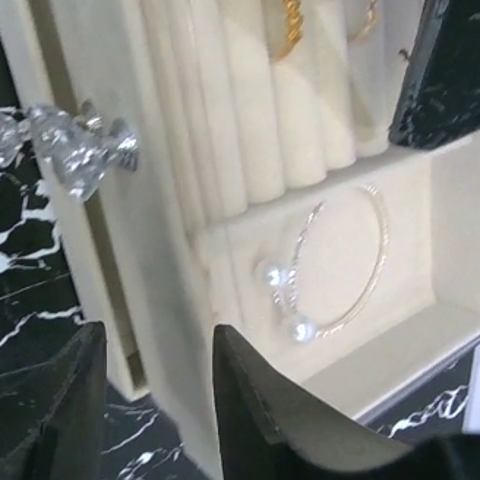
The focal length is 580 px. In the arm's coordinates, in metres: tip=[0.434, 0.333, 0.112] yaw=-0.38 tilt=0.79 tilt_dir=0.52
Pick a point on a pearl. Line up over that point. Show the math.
Pearl: pixel (300, 327)
Going straight down, the gripper lands at: (28, 251)
Gap right in the image ≈ 0.068 m
Gap up in the image ≈ -0.019 m
Image right, in the arm's axes = (cos(yaw), sin(yaw)) = (cos(-0.38), sin(-0.38)) = (0.929, -0.371)
Image up, in the arm's axes = (-sin(yaw), cos(yaw)) = (0.371, 0.929)
Move = gap right · image right + gap up · image up = 0.068 · (0.929, -0.371) + (-0.019) · (0.371, 0.929) = (0.056, -0.043) m
Goal = tip + move = (0.434, 0.333) + (0.056, -0.043) = (0.490, 0.290) m
Distance to move = √(0.056² + (-0.043)²) = 0.071 m
Lined up to begin with (within 0.02 m)? 0.071 ≥ 0.02, so no
